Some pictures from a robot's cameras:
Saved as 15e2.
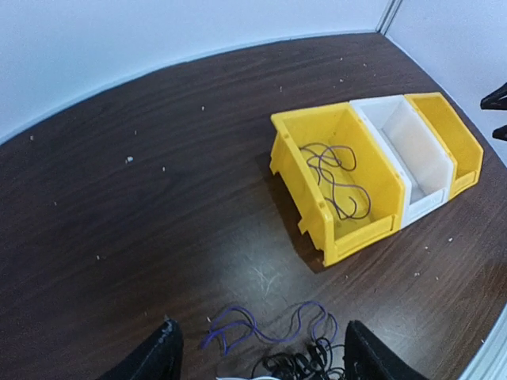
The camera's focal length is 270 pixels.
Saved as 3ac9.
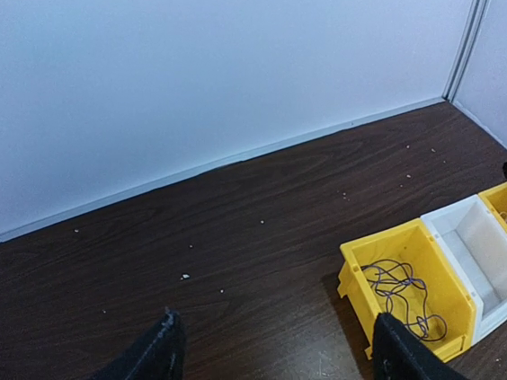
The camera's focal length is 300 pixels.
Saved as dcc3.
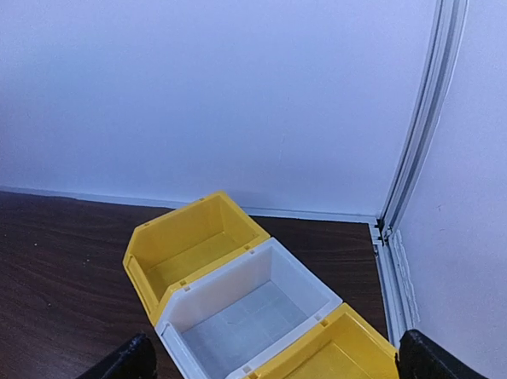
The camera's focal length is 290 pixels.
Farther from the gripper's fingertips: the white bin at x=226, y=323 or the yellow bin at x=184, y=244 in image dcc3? yellow bin
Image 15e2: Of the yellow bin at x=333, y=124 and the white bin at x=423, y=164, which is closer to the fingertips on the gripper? yellow bin
